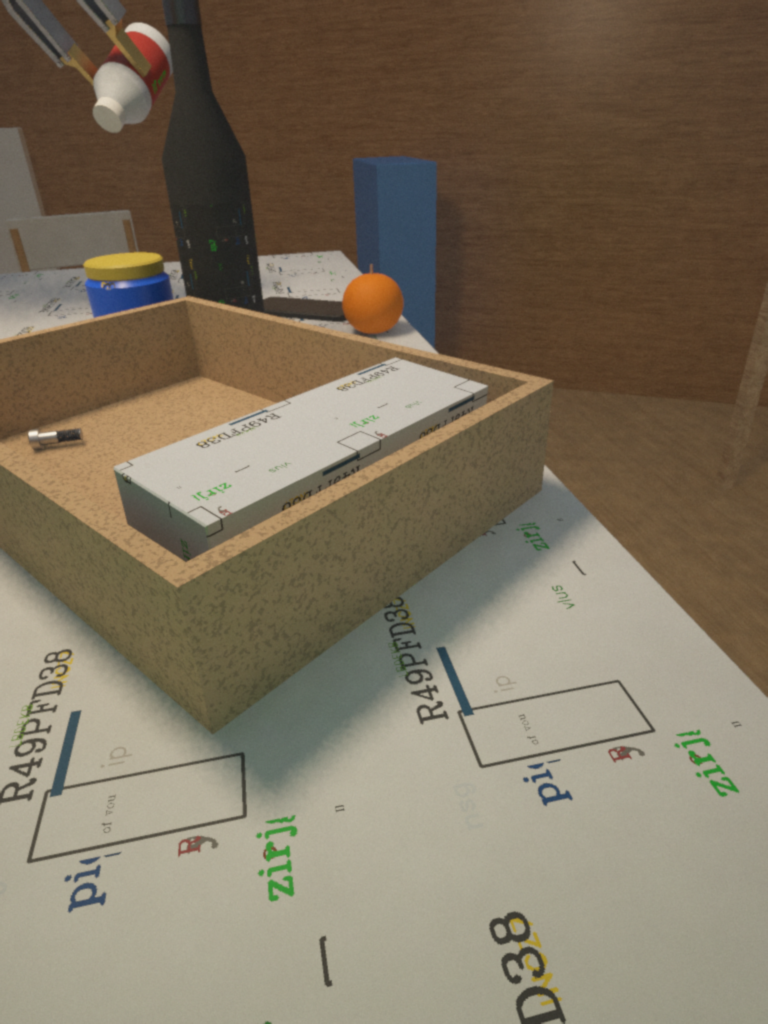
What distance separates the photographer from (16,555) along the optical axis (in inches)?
14.50

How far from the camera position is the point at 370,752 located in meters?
0.256

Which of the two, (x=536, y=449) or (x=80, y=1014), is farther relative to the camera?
(x=536, y=449)

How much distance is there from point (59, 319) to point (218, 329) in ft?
1.307

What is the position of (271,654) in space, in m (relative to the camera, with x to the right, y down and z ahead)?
(-0.048, 0.060, 0.276)

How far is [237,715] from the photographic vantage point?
0.272m

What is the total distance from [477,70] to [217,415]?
8.709 ft

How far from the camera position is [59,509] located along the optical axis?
0.919 feet

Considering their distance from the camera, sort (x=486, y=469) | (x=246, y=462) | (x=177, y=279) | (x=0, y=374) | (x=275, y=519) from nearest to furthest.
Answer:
(x=275, y=519)
(x=246, y=462)
(x=486, y=469)
(x=0, y=374)
(x=177, y=279)

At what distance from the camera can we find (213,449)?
315 mm

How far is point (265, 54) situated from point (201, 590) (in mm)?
3265

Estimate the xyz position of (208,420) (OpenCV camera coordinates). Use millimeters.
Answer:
(-145, -75, 539)

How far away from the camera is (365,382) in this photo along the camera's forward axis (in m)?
0.389

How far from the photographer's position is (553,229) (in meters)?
2.752

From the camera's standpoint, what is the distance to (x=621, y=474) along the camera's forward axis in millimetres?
2333

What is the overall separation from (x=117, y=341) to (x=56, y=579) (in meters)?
0.301

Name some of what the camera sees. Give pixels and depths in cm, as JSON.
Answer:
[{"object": "bolt", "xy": [53, 437], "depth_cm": 49.4}, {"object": "phone", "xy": [304, 309], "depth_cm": 82.8}]

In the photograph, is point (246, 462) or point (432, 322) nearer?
point (246, 462)
